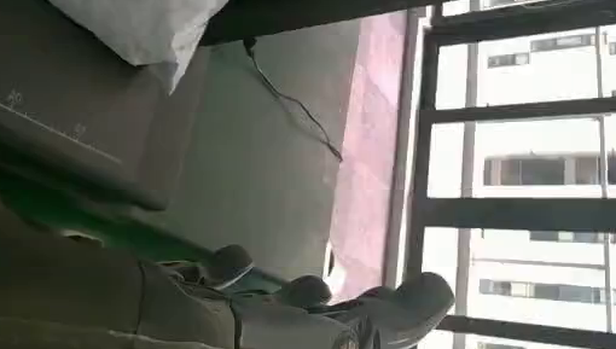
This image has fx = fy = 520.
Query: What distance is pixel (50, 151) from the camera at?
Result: about 31.7cm
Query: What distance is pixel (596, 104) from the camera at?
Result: about 218.8cm
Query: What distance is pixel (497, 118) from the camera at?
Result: about 230.8cm
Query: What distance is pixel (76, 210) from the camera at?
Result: about 36.7cm
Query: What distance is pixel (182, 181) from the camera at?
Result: about 44.2cm
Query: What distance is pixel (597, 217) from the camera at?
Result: about 200.5cm
